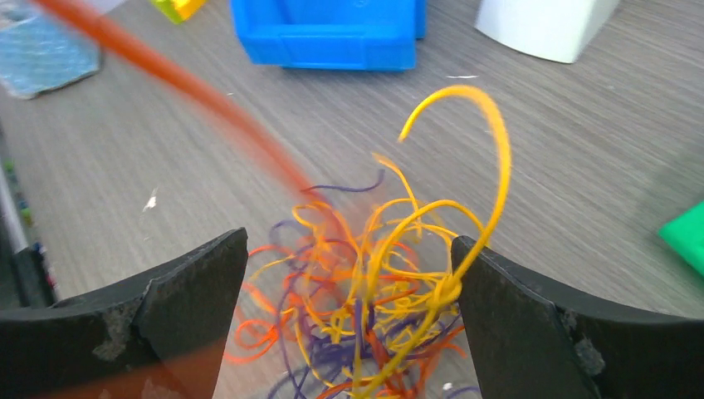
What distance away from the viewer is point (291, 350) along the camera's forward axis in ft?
0.779

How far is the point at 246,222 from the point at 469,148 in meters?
0.186

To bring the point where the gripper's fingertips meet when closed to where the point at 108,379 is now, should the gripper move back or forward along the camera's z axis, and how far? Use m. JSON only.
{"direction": "back", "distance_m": 0.082}

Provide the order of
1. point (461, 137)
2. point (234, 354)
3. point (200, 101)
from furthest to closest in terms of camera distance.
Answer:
point (200, 101) > point (461, 137) > point (234, 354)

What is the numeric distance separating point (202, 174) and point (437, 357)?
242 mm

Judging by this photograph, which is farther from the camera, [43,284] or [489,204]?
[43,284]

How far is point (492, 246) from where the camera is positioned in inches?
9.53

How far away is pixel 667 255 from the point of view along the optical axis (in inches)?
8.60

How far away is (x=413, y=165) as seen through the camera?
0.281 m

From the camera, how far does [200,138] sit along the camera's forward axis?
1.111ft

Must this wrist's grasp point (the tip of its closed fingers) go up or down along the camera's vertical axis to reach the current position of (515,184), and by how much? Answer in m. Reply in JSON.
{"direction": "up", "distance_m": 0.029}

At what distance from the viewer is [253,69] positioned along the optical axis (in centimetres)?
36.7

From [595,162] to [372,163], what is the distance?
161 millimetres

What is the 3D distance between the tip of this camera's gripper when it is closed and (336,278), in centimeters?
11.0

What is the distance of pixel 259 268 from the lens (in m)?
0.268

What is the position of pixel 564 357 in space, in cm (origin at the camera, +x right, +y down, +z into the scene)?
(4.1, 3.1, 7.0)

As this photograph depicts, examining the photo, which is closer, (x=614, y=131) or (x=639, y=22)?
(x=614, y=131)

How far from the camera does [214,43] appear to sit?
39.9 centimetres

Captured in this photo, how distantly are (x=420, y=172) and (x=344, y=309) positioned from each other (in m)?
0.117

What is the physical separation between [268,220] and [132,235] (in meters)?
0.124

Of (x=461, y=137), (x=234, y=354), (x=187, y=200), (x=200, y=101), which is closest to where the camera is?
(x=234, y=354)

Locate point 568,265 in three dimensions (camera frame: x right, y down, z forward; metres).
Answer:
(0.136, 0.041, 0.227)

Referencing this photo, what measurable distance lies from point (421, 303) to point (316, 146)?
0.155 metres

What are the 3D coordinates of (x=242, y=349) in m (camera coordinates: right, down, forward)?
(-0.076, 0.101, 0.243)

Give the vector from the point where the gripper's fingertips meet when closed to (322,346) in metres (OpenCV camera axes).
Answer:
(-0.018, 0.078, 0.084)

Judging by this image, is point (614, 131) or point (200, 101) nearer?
point (614, 131)

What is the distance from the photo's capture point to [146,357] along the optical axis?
0.079 m
